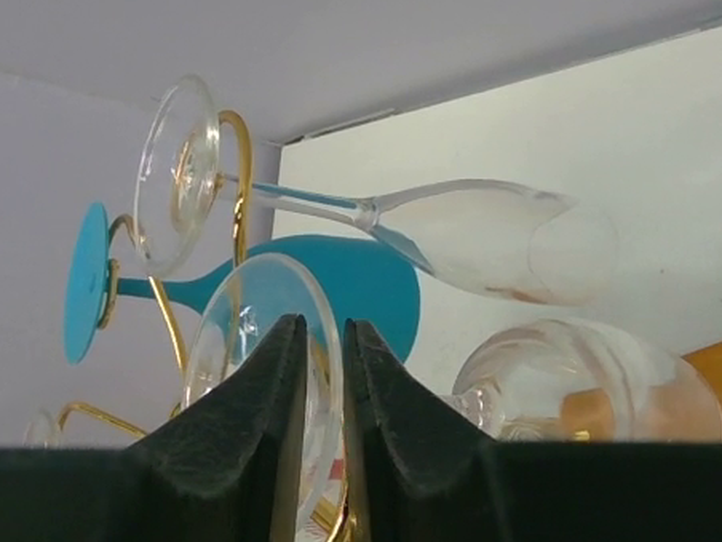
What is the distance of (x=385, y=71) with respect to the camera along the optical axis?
2.051 ft

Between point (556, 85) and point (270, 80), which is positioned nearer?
point (556, 85)

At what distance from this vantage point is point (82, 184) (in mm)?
737

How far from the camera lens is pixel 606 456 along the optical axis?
34 mm

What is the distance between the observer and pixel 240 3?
51.2cm

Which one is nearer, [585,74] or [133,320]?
[585,74]

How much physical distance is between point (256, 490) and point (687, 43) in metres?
0.494

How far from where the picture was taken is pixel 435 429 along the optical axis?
0.086 meters

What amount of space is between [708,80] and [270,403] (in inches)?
17.83

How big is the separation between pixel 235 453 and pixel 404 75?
593 mm

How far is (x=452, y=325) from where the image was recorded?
60.2 centimetres

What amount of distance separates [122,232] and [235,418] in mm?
246

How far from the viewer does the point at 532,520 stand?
0.032 metres

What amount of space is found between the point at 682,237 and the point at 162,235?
34.6 centimetres

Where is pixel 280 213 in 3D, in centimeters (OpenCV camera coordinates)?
(-10.0, -7.1, 85.2)

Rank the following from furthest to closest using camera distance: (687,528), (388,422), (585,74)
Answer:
(585,74), (388,422), (687,528)

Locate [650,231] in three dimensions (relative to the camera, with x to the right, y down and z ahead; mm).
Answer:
(194, -27, 469)

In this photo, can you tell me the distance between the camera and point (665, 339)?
1.481 ft

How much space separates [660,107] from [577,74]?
81 millimetres

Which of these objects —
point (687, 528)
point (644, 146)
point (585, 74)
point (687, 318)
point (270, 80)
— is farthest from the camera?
point (270, 80)

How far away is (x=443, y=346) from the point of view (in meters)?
0.606

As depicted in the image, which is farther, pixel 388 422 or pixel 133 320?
pixel 133 320

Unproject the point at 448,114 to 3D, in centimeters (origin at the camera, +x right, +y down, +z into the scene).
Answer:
(8.1, -14.6, 64.2)
